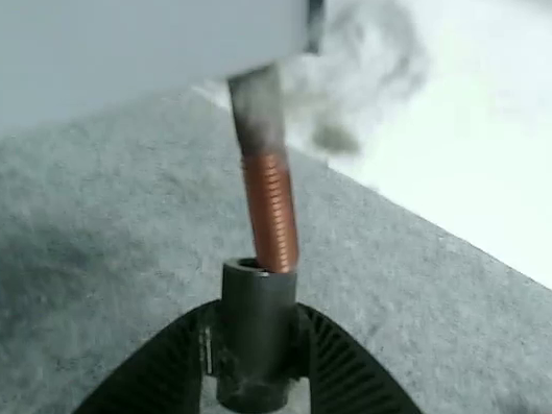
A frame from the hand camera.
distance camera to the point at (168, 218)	0.35 meters
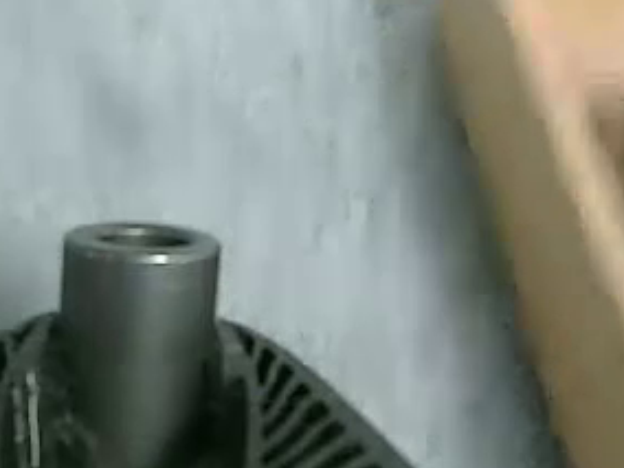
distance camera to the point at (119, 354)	0.11 meters
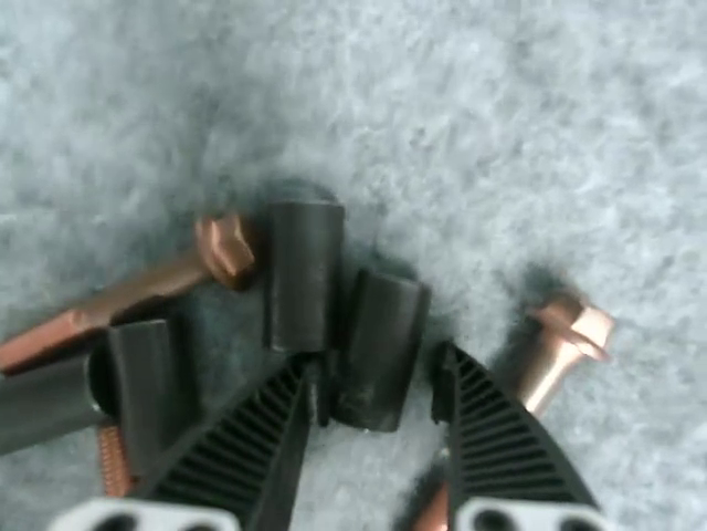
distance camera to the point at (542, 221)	0.12 meters
